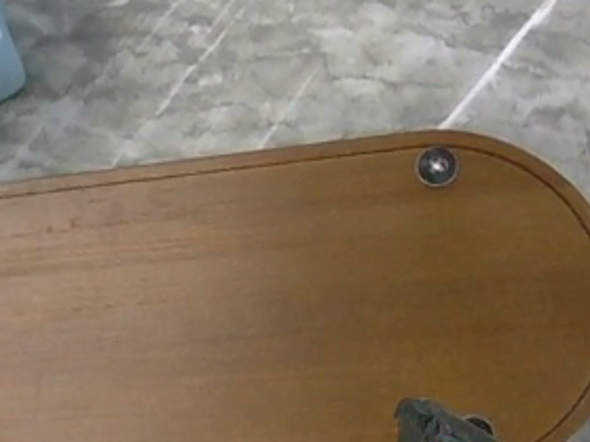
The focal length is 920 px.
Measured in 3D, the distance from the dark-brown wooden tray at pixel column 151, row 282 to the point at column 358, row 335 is 6.4 cm.
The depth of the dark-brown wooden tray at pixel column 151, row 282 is 27.7 cm.
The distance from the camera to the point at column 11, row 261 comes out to 28.6 cm.
